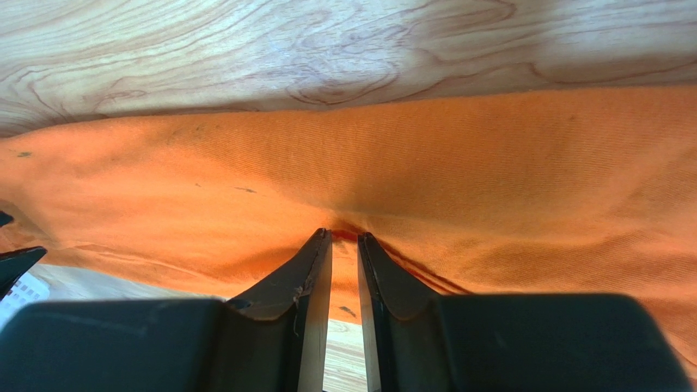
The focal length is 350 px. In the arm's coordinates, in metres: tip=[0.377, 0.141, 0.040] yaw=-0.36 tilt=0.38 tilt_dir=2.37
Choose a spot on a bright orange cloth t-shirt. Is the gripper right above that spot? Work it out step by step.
Bright orange cloth t-shirt: pixel (491, 163)
Spot straight below the gripper: (349, 221)
Offset right in the picture ~ 0.048 m
Offset up in the picture ~ 0.050 m
Picture right, in the arm's axes = (cos(yaw), sin(yaw)) = (cos(-0.36), sin(-0.36)) = (0.936, -0.352)
Picture up, in the arm's axes = (-sin(yaw), cos(yaw)) = (0.352, 0.936)
Move = offset right * picture right + offset up * picture up = 0.048 * (0.936, -0.352) + 0.050 * (0.352, 0.936) = (0.063, 0.030) m
New position = tip + move = (0.377, 0.141) + (0.063, 0.030) = (0.440, 0.171) m
Distance to move = sqrt(0.063**2 + 0.030**2) = 0.070 m
Lined up (within 0.02 m)? 0.070 >= 0.02, so no
